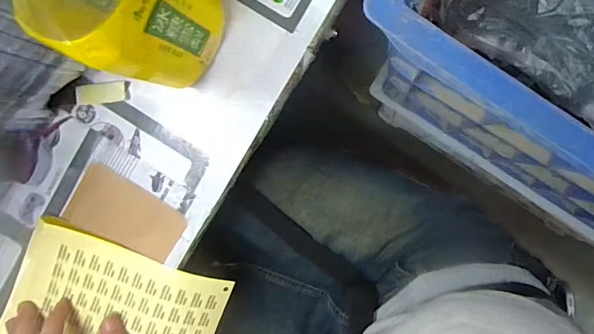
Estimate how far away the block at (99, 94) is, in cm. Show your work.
Edge pixels: (75, 97), (128, 90)
Physical span ≈ 5.2 cm
Span in the image = √((128 - 75)² + (97 - 90)²) = 53 px
Focal length ≈ 420 px
Depth = focal length × physical span / span in the image = 420 × 5.2 / 53 = 41.2 cm
